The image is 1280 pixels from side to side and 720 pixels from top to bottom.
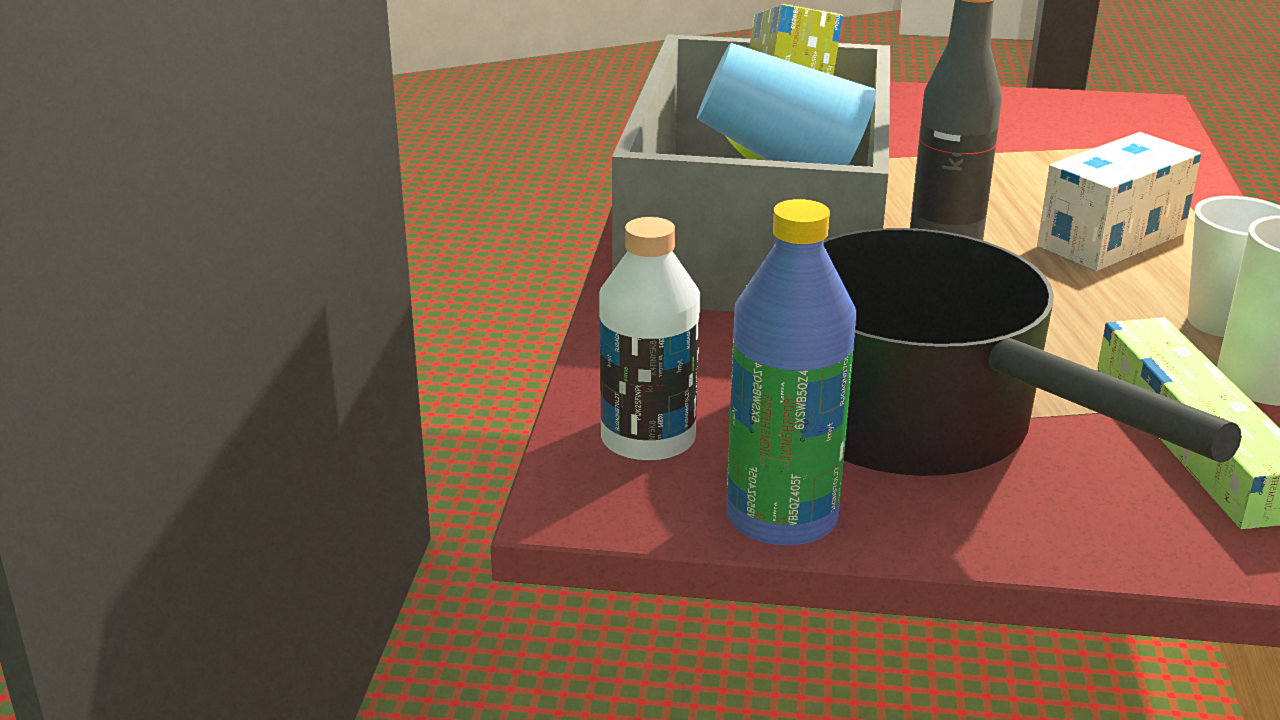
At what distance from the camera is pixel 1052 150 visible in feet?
4.608

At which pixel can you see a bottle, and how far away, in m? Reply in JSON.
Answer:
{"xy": [649, 347], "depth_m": 0.894}

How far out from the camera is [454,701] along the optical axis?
5.610 ft

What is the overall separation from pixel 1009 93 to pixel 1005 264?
2.022 feet

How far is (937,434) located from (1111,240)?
358mm

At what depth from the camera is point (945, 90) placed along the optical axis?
1112mm

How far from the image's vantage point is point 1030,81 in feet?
11.123

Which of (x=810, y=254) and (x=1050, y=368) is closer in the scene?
(x=810, y=254)

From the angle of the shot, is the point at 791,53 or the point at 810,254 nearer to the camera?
the point at 810,254

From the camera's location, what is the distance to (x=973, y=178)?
44.79 inches

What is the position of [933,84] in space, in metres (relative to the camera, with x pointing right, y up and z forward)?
(0.226, 0.212, 1.122)

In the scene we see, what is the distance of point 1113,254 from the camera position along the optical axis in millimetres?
1180

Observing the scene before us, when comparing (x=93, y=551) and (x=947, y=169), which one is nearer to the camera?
(x=93, y=551)

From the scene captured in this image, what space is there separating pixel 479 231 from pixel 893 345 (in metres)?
2.043

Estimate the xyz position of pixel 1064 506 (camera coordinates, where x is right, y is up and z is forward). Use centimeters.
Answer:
(26.0, -9.0, 89.3)

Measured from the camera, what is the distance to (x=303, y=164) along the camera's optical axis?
1.388 m

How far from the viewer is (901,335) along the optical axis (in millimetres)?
1054

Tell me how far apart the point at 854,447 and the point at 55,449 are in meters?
0.521
